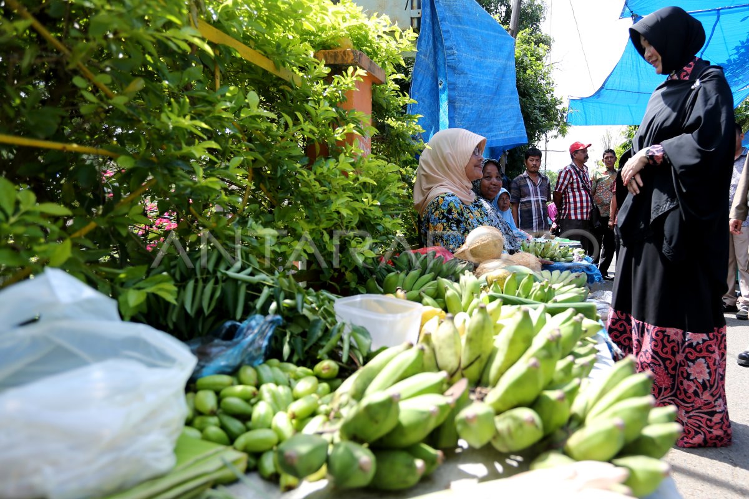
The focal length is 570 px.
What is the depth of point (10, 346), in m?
1.030
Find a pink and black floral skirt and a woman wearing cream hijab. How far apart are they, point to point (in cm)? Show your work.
Pink and black floral skirt: pixel (681, 375), depth ≈ 245.3 cm
Woman wearing cream hijab: pixel (454, 191), depth ≈ 321.2 cm
Gap across the image ≈ 122.7 cm
Depth gap = 321.2 − 245.3 = 75.9 cm
Total distance = √(gap across the image² + depth gap²) = √(122.7² + 75.9²) = 144.3 cm
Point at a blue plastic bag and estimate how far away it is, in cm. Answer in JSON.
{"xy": [233, 345], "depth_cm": 136.5}
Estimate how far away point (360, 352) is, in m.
1.456
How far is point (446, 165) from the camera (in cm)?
327.4
